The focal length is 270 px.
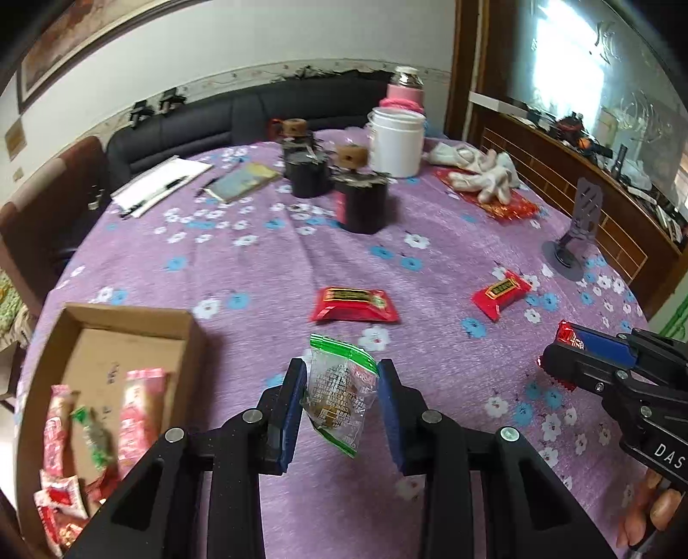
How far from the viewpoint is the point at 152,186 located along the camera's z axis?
0.394 m

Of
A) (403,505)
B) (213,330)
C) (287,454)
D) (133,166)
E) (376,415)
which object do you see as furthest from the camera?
(133,166)

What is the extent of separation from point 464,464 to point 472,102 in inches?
58.63

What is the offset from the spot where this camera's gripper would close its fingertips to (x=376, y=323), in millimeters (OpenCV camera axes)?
(30, -13, 84)

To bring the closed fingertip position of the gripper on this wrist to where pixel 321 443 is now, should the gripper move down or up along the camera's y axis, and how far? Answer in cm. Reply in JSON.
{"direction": "down", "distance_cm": 6.1}

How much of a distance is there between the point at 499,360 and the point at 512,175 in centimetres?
35.8

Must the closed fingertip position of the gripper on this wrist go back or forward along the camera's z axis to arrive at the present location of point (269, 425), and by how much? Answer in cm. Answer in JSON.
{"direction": "back", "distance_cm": 5.6}

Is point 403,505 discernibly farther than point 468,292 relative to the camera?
No

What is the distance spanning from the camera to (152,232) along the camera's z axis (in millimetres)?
307

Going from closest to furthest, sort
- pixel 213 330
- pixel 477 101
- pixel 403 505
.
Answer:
pixel 403 505 → pixel 213 330 → pixel 477 101

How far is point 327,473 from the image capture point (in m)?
0.140

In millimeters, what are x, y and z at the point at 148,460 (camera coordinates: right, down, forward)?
(-55, 47, 50)

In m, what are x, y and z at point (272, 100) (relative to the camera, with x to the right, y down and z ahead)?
(-0.336, -0.981, 1.023)

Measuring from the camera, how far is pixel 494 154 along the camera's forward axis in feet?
1.164

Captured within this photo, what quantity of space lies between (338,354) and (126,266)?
31.5 cm

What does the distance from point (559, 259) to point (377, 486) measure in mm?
360

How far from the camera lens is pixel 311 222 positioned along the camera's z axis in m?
0.297

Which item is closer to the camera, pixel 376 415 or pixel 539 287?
pixel 376 415

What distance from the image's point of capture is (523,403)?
162mm

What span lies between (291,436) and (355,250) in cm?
21.1

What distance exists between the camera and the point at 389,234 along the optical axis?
0.931 feet

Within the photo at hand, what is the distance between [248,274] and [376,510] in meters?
0.226

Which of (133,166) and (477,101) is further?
(133,166)

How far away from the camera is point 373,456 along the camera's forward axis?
0.148 m

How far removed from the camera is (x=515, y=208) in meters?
0.322

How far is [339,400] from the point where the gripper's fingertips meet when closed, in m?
0.022

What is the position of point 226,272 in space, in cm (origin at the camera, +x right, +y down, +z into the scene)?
(-11.4, -2.4, 24.7)
